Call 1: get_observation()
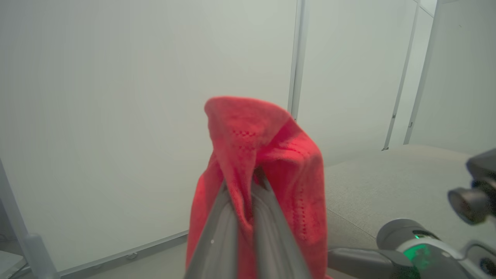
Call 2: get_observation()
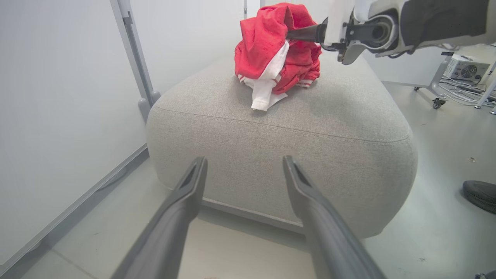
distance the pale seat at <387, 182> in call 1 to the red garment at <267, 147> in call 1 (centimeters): 67
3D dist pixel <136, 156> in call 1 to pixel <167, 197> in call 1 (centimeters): 20
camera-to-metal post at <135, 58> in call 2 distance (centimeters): 62
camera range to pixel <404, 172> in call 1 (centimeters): 65
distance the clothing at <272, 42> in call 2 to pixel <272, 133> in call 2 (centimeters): 14
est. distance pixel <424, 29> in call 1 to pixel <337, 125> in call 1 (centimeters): 87
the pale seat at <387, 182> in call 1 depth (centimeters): 59
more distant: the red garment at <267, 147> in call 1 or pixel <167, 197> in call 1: pixel <167, 197> in call 1
